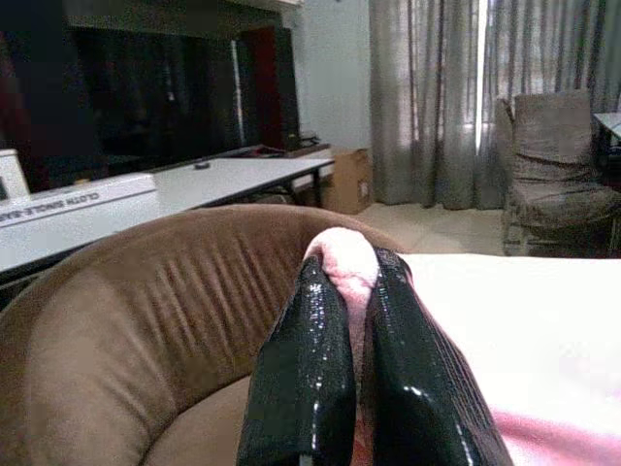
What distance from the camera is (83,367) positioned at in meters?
0.617

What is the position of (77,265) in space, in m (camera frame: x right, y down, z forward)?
(-0.450, 0.063, 0.746)

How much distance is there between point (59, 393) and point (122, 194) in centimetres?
78.2

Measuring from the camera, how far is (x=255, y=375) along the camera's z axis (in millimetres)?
65

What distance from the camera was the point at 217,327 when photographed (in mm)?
835

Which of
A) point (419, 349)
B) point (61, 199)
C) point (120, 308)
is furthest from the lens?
point (61, 199)

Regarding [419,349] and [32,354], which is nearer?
[419,349]

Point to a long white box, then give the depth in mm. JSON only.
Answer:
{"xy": [78, 200], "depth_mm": 1137}

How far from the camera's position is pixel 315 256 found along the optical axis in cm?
8.9

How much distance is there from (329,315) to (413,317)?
0.015 metres

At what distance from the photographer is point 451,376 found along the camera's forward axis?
6.2 cm

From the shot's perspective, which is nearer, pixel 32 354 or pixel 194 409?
pixel 32 354

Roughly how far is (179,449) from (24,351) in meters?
0.306

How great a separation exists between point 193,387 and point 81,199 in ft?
2.246

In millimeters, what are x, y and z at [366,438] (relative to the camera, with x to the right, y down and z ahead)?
(9, 36, 70)

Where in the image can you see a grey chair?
(558, 155)

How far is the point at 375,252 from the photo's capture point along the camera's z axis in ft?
0.276

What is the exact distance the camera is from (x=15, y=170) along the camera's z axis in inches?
51.25

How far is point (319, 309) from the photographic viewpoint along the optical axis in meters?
0.071
